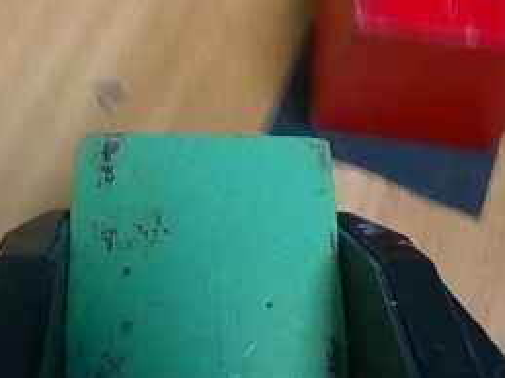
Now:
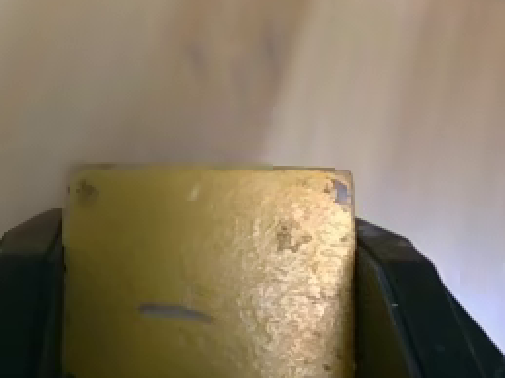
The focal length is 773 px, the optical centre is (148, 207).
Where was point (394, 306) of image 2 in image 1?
on the gripper
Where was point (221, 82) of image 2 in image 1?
hidden
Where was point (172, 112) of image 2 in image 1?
hidden
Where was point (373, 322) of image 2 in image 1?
on the gripper
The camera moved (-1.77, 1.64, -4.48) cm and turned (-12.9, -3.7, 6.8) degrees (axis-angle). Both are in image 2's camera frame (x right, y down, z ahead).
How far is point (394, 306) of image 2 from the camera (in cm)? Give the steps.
Match in image 1: it moves with the camera, so can't triangulate
Depth ≈ 9.5 cm
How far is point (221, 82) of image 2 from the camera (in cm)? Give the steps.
Match in image 1: hidden, so can't triangulate
Depth ≈ 19.5 cm
